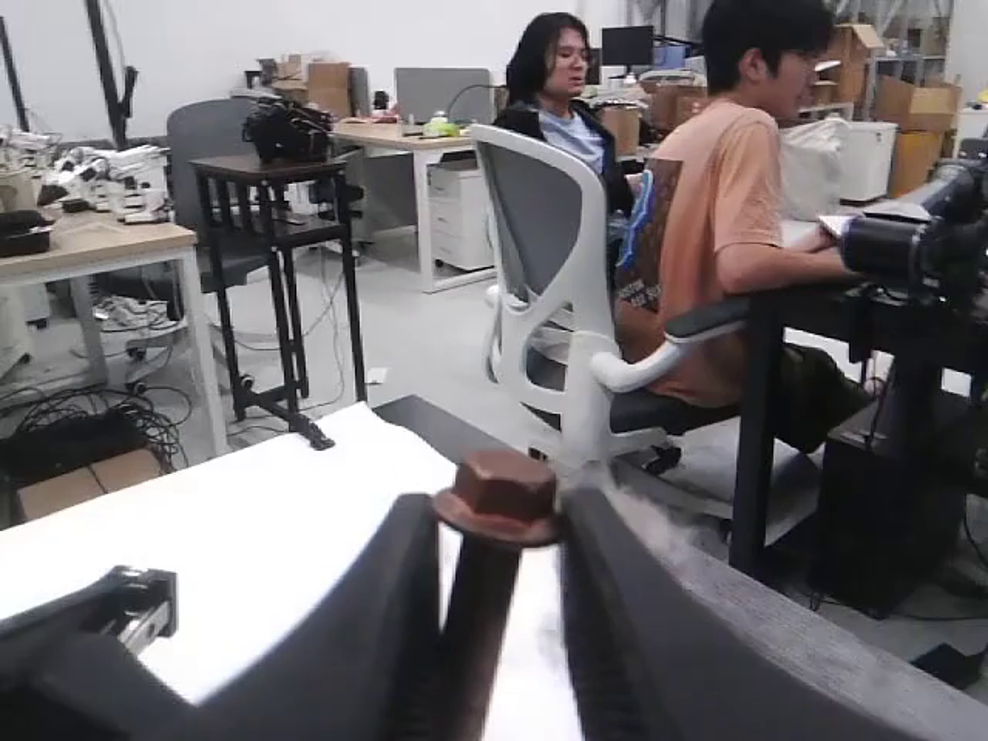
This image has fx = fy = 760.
(1) open gripper how much for the sleeve located at column 749, row 173? Give it in m.
Solution: 0.12 m
(2) Camera-to-cardboard box located at column 917, row 147 range? Give it in m.
Solution: 5.11 m
(3) Give me the range from the camera to the sleeve located at column 749, row 173. Give it in m.
Solution: 1.36 m
